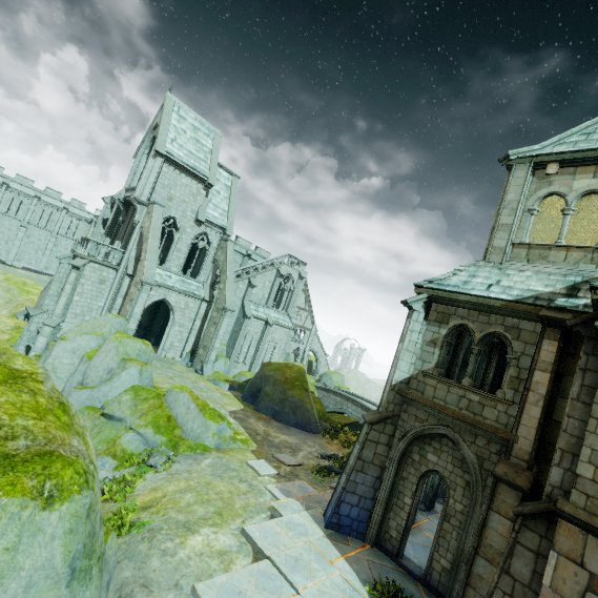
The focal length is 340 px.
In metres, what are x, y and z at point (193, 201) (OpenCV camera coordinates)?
(-9.16, -8.52, 29.30)

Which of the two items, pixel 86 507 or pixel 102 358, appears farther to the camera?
pixel 102 358

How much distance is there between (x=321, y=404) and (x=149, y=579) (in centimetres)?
1926

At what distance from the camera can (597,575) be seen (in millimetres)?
5860

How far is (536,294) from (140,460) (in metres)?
14.2

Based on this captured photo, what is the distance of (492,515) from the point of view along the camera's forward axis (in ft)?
27.3

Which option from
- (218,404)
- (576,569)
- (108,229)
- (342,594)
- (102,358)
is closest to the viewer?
(576,569)

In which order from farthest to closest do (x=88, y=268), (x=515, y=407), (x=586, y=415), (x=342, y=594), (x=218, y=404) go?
1. (x=88, y=268)
2. (x=218, y=404)
3. (x=515, y=407)
4. (x=342, y=594)
5. (x=586, y=415)

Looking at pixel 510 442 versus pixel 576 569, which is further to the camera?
pixel 510 442

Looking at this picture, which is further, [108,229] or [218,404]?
[108,229]

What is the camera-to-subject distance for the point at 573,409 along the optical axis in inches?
278

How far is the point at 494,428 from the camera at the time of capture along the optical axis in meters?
9.09

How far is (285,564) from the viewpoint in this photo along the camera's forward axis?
28.2 ft

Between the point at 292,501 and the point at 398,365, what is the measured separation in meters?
6.00

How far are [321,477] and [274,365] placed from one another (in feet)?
36.1

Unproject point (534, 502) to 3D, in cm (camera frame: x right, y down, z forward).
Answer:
(512, 443, 732)

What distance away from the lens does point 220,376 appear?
27256 mm

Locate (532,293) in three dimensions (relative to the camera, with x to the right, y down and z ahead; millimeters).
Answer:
(6693, -151, 9575)

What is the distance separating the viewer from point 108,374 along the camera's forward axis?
17745 mm

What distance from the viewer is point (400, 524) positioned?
34.3 feet

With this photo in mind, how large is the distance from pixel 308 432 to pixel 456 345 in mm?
12051

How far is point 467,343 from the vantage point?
47.4 ft

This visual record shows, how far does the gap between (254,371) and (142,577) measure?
2932 cm
